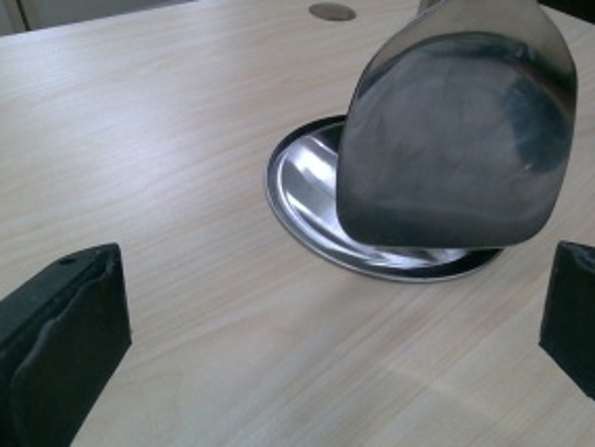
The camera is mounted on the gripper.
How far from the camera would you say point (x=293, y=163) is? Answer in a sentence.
The depth at point (x=293, y=163) is 10.9 inches.
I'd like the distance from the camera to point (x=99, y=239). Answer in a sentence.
The distance between the camera and point (x=99, y=239) comes out to 9.0 inches.
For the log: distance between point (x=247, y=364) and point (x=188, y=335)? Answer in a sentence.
Measured in 3D, the distance from point (x=247, y=364) to point (x=188, y=335) is 1.1 inches.
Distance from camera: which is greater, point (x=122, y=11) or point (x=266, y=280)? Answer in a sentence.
In terms of distance to the camera, between point (x=122, y=11) and point (x=266, y=280) the larger belongs to point (x=122, y=11).
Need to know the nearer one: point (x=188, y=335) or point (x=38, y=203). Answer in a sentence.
Of point (x=188, y=335) and point (x=38, y=203), nearest the camera position is point (x=188, y=335).
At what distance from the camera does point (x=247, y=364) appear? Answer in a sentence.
In camera coordinates, point (x=247, y=364) has a depth of 7.4 inches.
